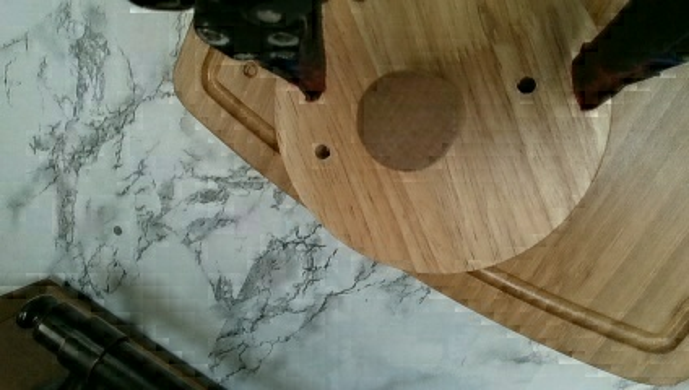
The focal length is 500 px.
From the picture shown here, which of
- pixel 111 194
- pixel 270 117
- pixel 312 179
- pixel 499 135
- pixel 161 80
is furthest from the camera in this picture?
pixel 111 194

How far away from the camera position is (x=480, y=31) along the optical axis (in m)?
0.190

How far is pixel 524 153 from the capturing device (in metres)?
0.196

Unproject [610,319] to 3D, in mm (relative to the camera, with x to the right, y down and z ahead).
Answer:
(120, 60, 234)

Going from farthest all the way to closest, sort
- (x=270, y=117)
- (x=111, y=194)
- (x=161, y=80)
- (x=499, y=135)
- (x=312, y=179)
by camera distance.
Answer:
1. (x=111, y=194)
2. (x=161, y=80)
3. (x=270, y=117)
4. (x=312, y=179)
5. (x=499, y=135)

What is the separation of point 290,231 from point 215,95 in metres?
0.085

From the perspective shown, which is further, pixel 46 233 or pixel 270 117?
pixel 46 233

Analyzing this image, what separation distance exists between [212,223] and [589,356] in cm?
21.3

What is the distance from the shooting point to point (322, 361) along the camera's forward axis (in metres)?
0.296

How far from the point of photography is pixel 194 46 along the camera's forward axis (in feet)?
0.855

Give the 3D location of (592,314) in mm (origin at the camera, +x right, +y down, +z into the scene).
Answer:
(112, 58, 235)

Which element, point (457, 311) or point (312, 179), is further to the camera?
point (457, 311)

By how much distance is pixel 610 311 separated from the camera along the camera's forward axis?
23.3 cm

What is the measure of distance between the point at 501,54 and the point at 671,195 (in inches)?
3.97

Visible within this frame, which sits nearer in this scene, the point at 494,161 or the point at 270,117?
the point at 494,161

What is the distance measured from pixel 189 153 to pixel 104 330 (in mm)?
106

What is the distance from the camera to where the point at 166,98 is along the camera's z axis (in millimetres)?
289

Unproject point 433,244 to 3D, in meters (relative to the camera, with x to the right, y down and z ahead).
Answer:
(0.035, 0.024, 0.214)

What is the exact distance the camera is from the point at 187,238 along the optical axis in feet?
0.995

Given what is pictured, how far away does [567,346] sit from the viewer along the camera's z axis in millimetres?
240

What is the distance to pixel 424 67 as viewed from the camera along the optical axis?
19.7cm

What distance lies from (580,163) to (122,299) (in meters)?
0.282

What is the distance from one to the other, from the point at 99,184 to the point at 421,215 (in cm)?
21.3
